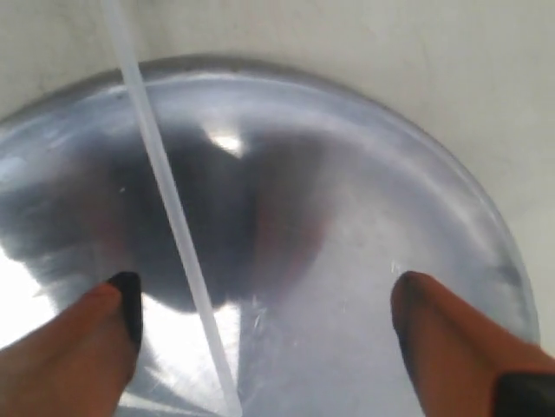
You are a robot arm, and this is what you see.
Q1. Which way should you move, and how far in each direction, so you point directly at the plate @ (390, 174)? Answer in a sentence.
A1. The offset is 43 mm right and 23 mm up.

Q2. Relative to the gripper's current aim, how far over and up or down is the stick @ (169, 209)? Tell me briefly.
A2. 35 mm left and 16 mm up, then it's aligned.

